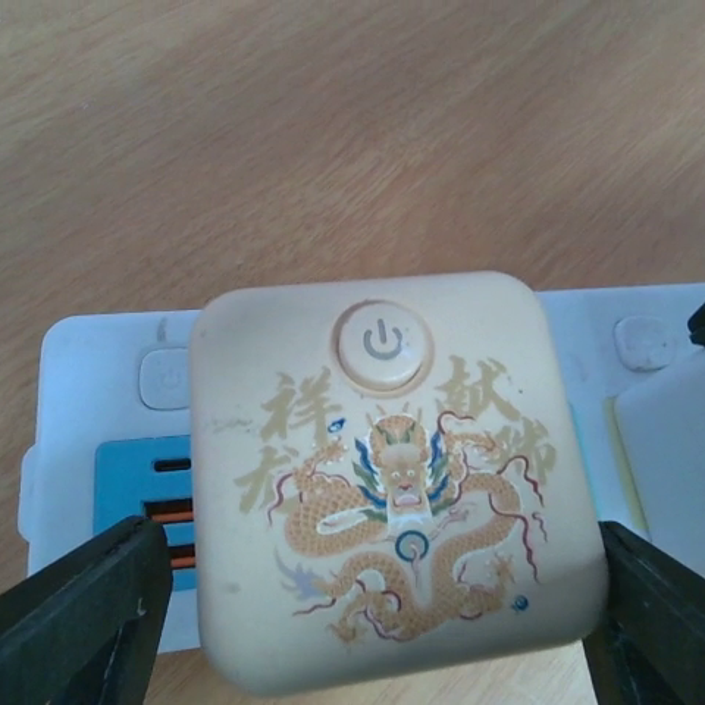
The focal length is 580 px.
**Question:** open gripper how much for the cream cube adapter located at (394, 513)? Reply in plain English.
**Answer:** The cream cube adapter located at (394, 513) is approximately 5.4 cm in width.

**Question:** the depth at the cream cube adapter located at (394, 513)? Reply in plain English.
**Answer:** The depth of the cream cube adapter located at (394, 513) is 7.6 cm.

